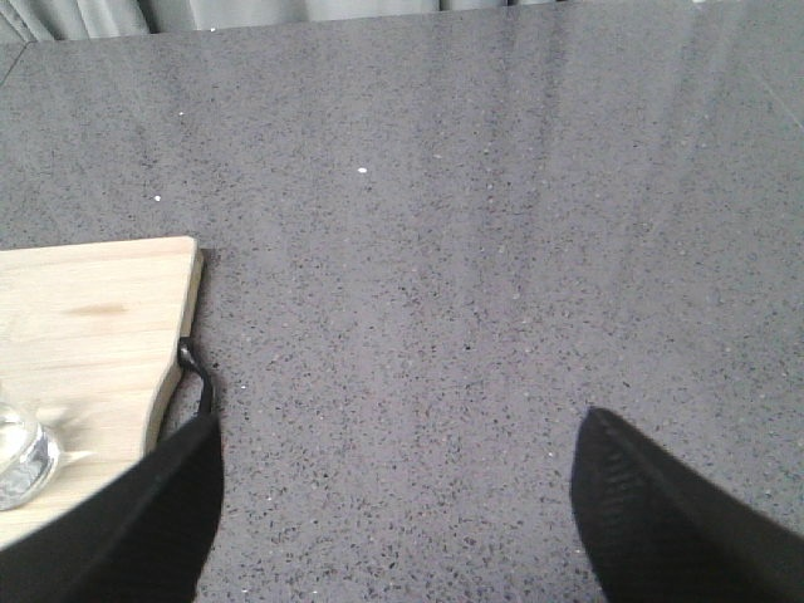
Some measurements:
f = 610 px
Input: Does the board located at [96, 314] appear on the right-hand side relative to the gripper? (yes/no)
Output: No.
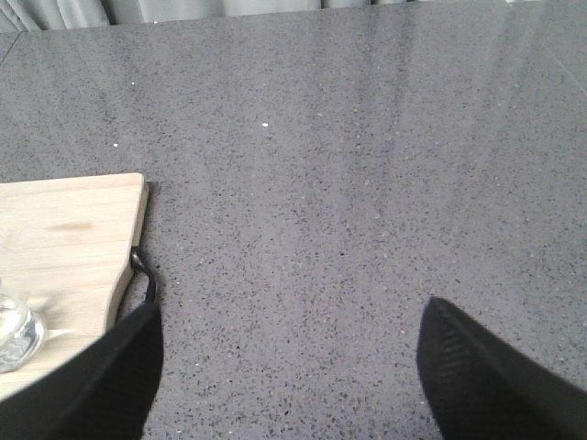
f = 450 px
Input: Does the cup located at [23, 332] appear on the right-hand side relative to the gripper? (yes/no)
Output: No.
